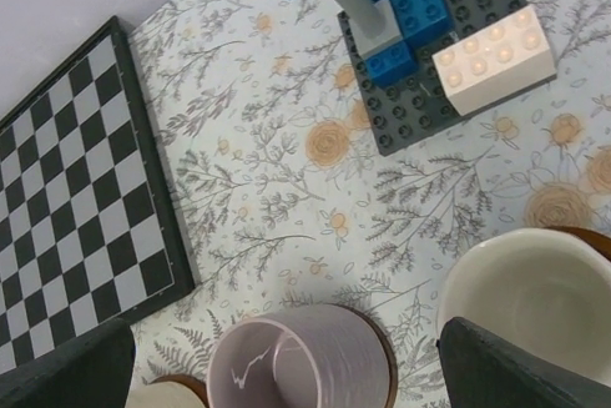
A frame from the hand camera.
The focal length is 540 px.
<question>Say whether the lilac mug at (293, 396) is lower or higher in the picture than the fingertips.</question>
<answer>lower</answer>
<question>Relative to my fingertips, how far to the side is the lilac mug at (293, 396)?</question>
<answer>0.4 centimeters to the right</answer>
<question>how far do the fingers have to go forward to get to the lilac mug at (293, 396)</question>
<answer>10.9 centimeters</answer>
